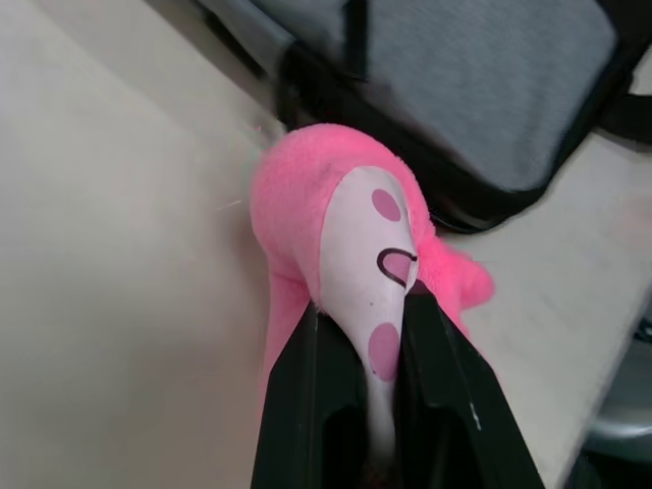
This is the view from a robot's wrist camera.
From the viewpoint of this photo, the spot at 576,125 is 160 millimeters away.
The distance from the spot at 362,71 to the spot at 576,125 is 94 millimeters.
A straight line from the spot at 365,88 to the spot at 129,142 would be 84 millimeters long.
